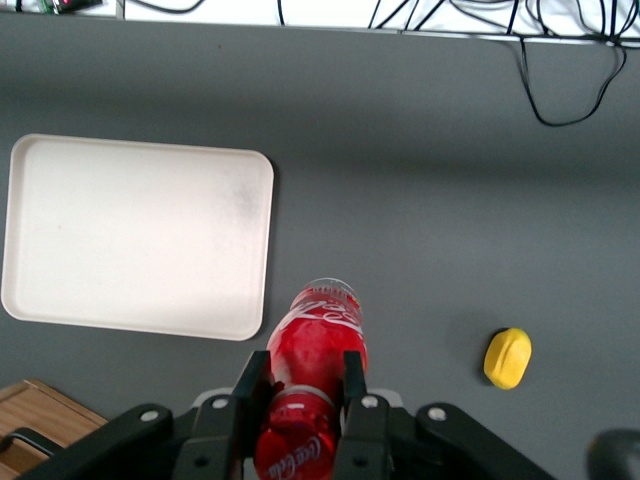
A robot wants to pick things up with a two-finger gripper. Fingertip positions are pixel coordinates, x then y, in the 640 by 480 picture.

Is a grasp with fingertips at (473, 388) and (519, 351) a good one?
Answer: No

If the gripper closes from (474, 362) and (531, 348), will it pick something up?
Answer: Yes

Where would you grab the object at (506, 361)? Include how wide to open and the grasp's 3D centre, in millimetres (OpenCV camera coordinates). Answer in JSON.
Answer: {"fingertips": [[482, 330], [535, 355]], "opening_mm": 82, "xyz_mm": [258, 143, 536]}

